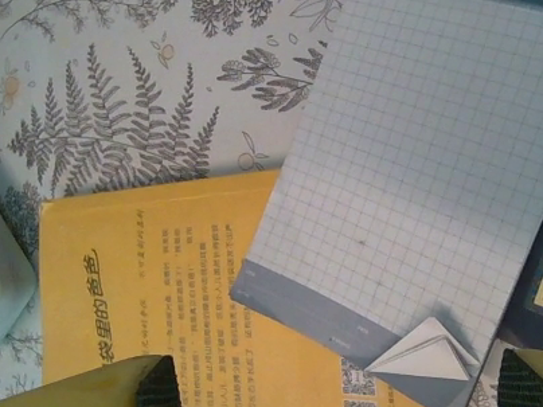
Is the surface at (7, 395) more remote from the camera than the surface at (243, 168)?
yes
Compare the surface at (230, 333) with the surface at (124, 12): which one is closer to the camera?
the surface at (230, 333)
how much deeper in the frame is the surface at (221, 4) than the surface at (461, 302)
8.5 cm
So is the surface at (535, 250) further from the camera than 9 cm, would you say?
yes
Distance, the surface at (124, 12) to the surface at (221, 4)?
6.4 cm
